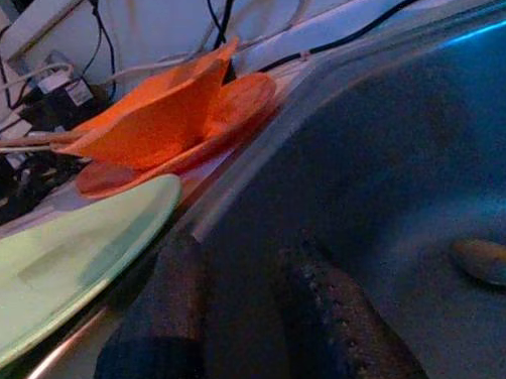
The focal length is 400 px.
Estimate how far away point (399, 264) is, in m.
0.372
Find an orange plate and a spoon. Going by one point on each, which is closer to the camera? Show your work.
Orange plate: at (242, 108), depth ≈ 38.1 cm
Spoon: at (493, 263), depth ≈ 33.8 cm
Compare the depths: 33.8 < 38.1
Answer: spoon
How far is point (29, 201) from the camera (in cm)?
54.0
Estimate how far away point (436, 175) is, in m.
0.365
